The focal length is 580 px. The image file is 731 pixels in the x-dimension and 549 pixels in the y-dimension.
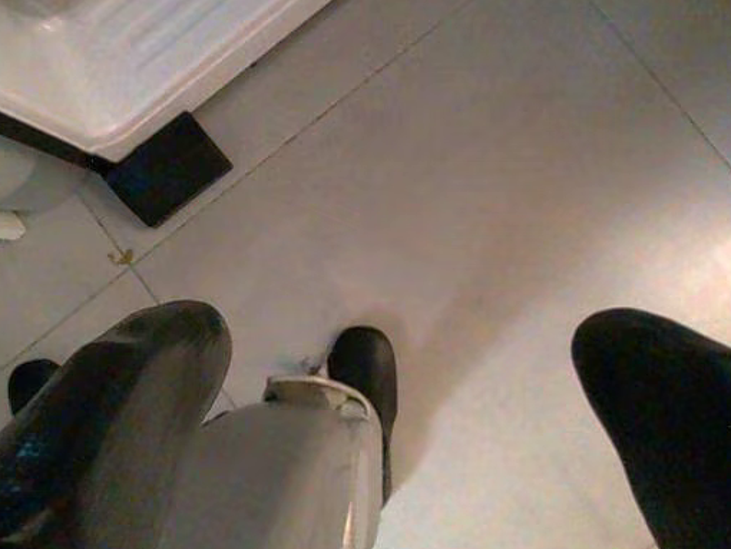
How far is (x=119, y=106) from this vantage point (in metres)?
0.549

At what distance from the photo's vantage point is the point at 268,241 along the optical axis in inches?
23.93

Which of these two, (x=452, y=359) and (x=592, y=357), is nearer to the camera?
(x=592, y=357)

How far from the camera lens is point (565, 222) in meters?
0.599

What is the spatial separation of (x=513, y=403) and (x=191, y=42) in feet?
1.579

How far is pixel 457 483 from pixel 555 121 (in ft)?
1.267

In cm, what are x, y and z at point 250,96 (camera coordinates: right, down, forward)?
(-11.9, -18.2, 59.3)

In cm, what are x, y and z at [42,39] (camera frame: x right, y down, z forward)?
(-28.7, -20.8, 50.8)

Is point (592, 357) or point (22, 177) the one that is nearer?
point (592, 357)

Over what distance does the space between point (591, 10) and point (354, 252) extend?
0.350 m

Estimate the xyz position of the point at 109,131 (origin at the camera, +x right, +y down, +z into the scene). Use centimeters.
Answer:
(-24.6, -13.7, 55.2)

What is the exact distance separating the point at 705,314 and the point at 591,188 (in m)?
0.174

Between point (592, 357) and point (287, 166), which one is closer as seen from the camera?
point (592, 357)

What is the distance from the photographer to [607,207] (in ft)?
1.961

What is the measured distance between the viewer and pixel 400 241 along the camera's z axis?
0.605 m

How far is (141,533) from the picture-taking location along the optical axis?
0.071 m

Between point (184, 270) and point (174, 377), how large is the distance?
55.7 cm

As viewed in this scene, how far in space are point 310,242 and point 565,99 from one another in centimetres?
30.3

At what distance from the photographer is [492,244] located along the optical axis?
1.973ft

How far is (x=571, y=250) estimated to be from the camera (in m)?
0.599

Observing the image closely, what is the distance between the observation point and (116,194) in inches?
23.49
